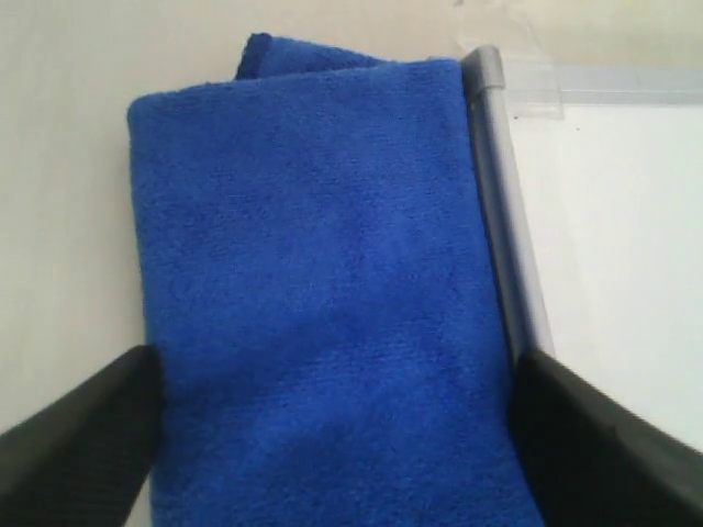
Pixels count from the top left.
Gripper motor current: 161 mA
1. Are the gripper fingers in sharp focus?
No, the dark fingers at the edges look blurry.
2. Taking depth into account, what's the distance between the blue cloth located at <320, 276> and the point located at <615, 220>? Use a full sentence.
The straight-line distance between the blue cloth located at <320, 276> and the point located at <615, 220> is 4.3 in.
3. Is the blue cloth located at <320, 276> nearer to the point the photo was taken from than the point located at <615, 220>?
Yes.
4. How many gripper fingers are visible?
Two
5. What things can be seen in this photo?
Folded cloth, white panel with grey edging, clear tape, gripper fingers
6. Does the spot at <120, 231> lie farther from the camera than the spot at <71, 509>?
Yes.
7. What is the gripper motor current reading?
161 mA
